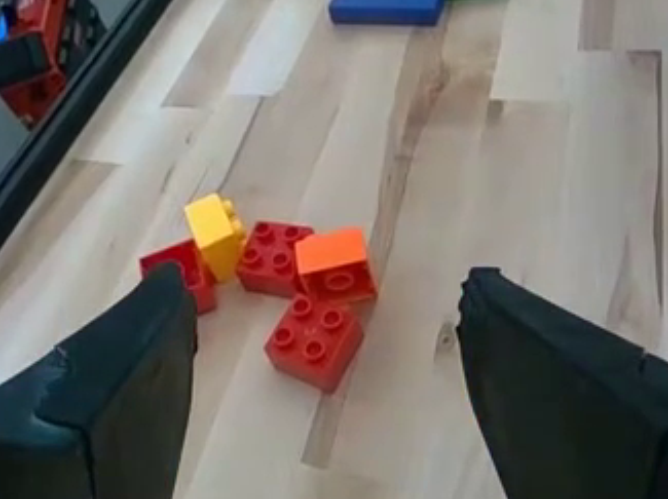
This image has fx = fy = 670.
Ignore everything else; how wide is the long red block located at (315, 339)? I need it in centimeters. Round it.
4 cm
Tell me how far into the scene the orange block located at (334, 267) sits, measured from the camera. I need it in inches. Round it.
12 in
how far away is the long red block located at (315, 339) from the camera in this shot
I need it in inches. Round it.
11 in
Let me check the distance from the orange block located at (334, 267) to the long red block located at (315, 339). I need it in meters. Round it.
0.03 m
